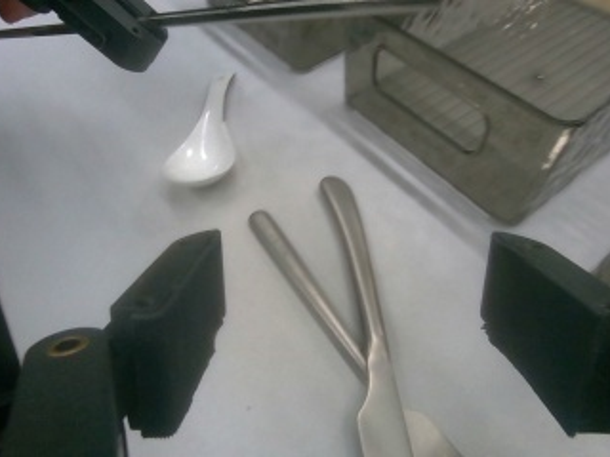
The fork @ [307, 288] lies at roughly 215 millimetres from the camera.
Point [111, 258] has a depth from the camera of 236 millimetres.
Relative to the camera, point [233, 221] sits at a depth of 246 millimetres.
The nearer to the camera, of point [330, 59] and point [300, 191], is point [300, 191].
From the viewpoint of this photo, point [256, 227] is 241 millimetres away.
In this image, the depth of point [393, 210] is roughly 244 millimetres.
From the viewpoint of this photo, point [366, 155] is 271 millimetres away.
